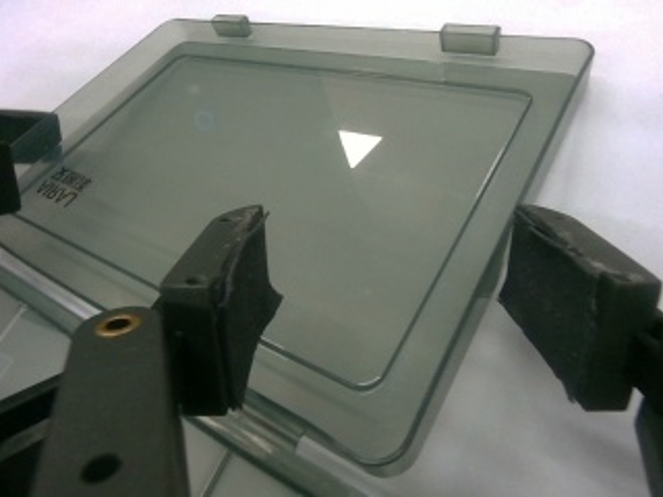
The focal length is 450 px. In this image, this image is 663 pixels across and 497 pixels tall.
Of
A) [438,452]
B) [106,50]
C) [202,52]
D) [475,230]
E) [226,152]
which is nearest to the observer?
[438,452]

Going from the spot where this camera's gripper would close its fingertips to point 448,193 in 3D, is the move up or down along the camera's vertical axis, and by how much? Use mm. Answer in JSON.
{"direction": "up", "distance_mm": 24}

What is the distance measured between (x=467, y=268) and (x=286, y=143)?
0.088 metres

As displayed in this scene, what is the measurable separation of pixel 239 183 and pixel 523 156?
101mm

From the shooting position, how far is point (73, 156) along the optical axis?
0.704 feet

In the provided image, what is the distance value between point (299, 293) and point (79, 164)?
13.6 cm

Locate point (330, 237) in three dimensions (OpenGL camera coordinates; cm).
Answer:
(0.0, 0.4, -14.6)

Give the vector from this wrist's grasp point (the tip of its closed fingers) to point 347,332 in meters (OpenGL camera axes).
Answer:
(-0.010, -0.017, -0.016)

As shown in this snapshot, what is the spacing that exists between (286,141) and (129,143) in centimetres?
8.0

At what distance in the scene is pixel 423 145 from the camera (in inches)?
5.95

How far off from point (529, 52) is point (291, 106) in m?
0.092

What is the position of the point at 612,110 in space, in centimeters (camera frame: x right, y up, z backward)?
(8.5, 4.2, -13.1)

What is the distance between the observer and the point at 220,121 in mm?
196

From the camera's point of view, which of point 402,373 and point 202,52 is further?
point 202,52

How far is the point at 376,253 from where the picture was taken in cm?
13.8

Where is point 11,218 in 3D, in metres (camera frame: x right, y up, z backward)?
(-0.134, 0.013, -0.196)

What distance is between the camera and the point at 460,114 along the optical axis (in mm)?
152

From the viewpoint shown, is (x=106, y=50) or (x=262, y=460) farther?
(x=106, y=50)

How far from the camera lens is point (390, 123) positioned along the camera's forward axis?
16.2cm

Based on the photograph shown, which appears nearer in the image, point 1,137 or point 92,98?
point 1,137

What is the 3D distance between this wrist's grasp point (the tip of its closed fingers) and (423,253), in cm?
2.4

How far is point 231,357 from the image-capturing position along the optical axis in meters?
0.072

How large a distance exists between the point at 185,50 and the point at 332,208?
0.145 m

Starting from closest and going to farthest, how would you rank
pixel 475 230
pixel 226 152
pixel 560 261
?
pixel 560 261
pixel 475 230
pixel 226 152

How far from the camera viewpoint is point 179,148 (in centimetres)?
19.5

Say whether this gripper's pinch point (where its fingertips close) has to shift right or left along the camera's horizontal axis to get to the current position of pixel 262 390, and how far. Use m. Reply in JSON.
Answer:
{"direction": "left", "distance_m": 0.034}

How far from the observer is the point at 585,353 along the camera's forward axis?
7.1cm
